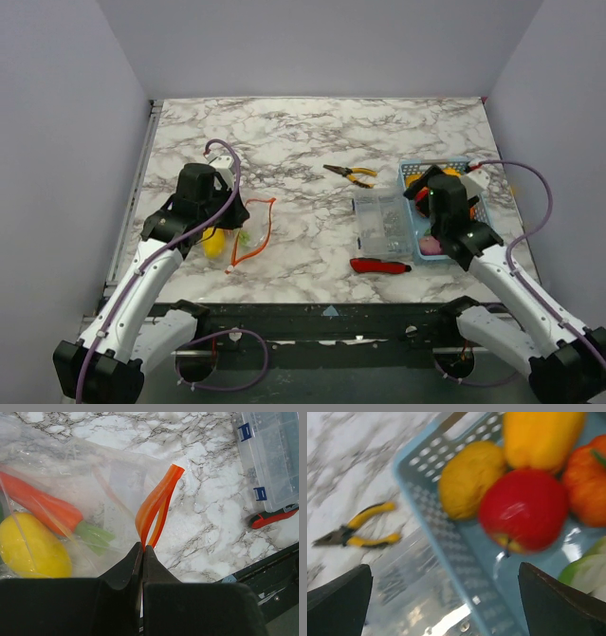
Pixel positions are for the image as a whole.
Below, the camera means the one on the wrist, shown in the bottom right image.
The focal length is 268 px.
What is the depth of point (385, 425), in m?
0.398
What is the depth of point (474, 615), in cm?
21.2
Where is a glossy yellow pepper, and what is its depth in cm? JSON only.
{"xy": [545, 418], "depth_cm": 22.8}
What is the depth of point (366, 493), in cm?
39.1
